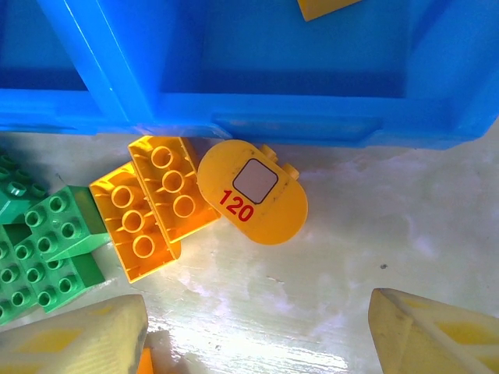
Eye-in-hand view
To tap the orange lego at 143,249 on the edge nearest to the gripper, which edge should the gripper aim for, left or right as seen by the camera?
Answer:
right
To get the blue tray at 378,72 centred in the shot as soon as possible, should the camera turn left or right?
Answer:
right
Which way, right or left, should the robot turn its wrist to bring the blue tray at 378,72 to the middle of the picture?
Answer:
right
